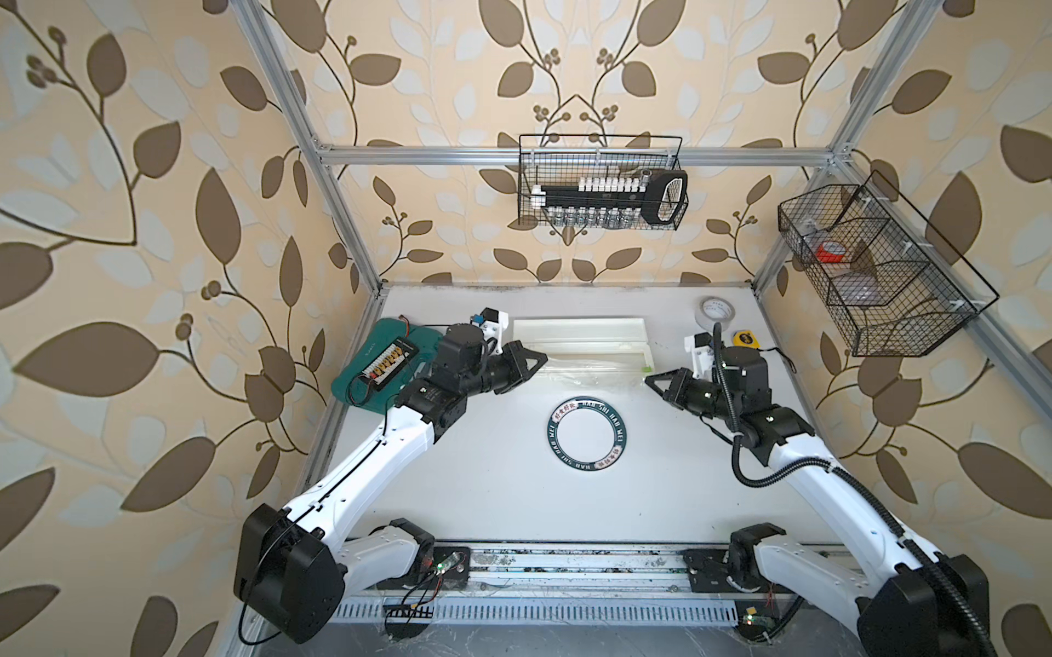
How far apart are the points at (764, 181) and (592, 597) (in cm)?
100.3
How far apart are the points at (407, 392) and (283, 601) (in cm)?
25.6
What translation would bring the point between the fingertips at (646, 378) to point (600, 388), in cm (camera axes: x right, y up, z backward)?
-8.8, -2.3, -2.1
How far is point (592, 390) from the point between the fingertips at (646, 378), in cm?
10.9
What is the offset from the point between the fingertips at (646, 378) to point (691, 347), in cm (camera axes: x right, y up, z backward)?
7.0, 6.5, 5.4
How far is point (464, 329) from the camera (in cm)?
60.4
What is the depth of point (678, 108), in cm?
86.9
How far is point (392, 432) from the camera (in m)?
0.51
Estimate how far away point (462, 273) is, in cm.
124.0
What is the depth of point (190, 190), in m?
0.64
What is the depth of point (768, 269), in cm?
119.2
